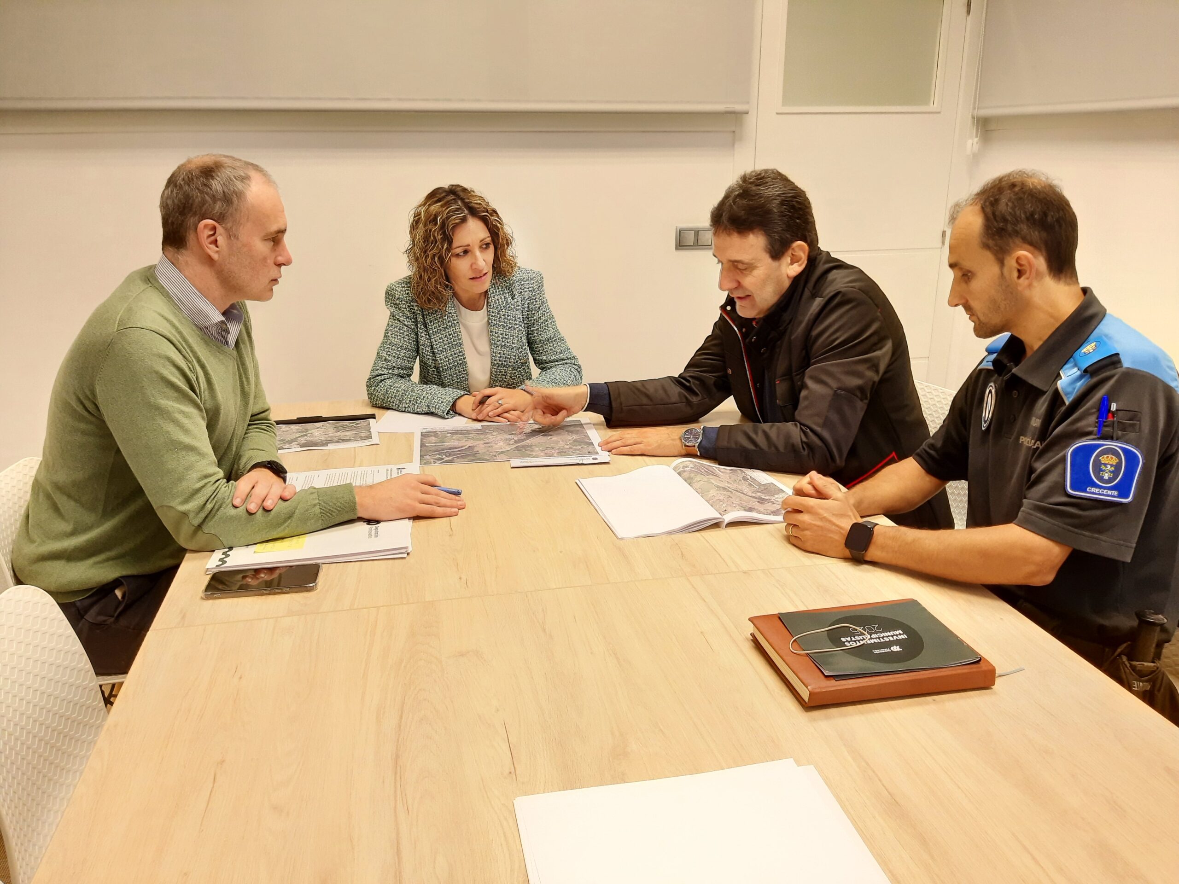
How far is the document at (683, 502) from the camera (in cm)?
164.1
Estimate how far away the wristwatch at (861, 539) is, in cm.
135.5
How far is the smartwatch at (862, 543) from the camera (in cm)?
135.5
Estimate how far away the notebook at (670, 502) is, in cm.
164.1
